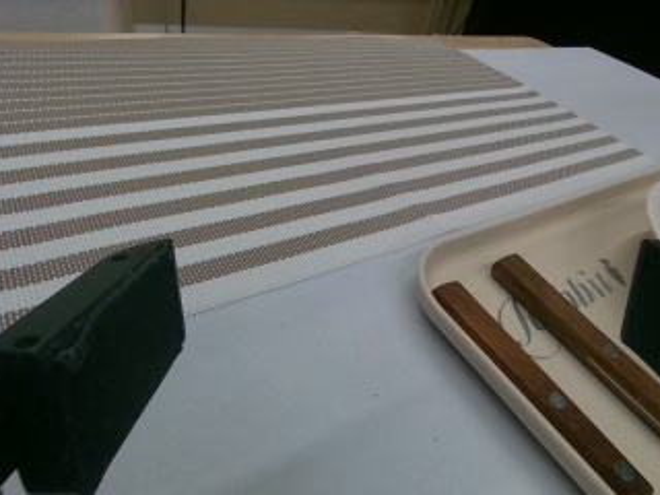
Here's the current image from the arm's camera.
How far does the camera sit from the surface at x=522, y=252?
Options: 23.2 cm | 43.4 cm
23.2 cm
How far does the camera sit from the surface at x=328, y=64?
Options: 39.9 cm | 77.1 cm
39.9 cm
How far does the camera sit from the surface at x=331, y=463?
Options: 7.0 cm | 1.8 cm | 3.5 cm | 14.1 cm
14.1 cm
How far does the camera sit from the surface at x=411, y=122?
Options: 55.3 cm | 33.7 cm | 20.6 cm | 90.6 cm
33.7 cm
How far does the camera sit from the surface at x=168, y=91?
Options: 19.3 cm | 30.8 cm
30.8 cm
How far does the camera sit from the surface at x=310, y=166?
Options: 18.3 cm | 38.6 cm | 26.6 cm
26.6 cm
